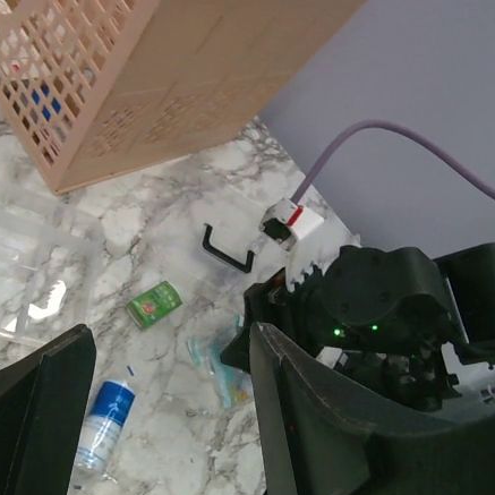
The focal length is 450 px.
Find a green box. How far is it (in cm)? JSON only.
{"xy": [155, 304], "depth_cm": 48.3}
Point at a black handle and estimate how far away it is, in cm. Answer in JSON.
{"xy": [225, 256], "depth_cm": 56.5}
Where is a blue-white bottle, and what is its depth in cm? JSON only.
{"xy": [103, 414], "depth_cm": 39.5}
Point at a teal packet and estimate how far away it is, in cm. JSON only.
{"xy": [224, 384], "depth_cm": 51.4}
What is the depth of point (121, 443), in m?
0.425
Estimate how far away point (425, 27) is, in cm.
61.4
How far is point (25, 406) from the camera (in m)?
0.087
